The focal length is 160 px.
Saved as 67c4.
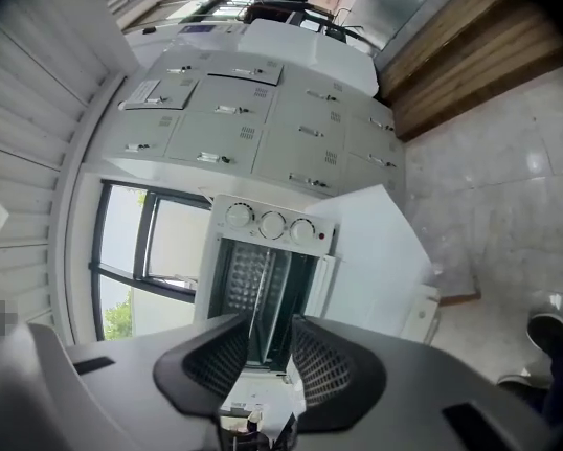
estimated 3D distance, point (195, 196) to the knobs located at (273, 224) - 127.1 cm
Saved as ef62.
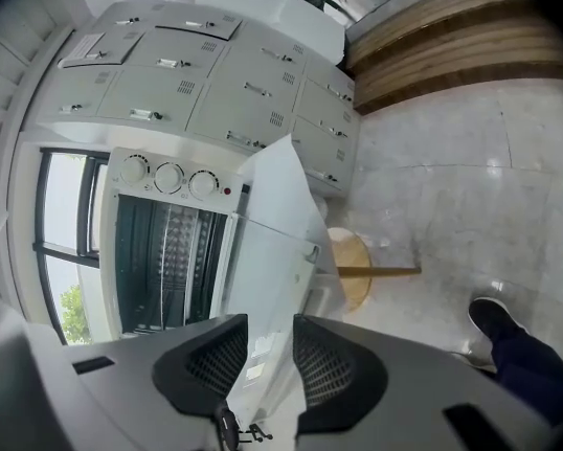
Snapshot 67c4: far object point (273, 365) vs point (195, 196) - point (195, 196)
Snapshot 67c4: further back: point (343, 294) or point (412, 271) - point (343, 294)
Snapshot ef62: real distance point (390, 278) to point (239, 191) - 79.4 cm
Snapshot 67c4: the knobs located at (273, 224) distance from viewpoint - 28.8 cm
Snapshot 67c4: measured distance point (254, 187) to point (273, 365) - 77.2 cm
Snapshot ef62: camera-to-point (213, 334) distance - 6.2 cm
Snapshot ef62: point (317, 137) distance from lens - 84.5 cm
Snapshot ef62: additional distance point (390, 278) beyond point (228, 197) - 39.1 cm
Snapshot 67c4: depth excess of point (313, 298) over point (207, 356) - 27.0 cm
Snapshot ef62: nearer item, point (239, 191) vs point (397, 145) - point (239, 191)
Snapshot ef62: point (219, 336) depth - 6.3 cm
